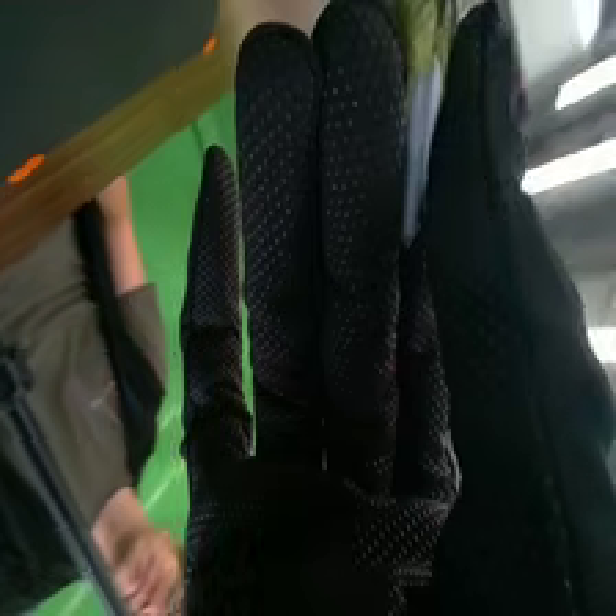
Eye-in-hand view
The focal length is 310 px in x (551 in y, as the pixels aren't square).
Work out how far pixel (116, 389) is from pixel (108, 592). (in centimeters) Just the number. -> 40.5
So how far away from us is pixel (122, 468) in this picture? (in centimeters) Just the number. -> 70.2
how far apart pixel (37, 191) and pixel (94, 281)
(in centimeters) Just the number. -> 48.8
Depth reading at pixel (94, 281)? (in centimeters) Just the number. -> 68.9
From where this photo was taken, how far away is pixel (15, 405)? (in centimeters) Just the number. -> 32.2
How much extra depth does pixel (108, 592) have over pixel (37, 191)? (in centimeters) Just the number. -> 9.6
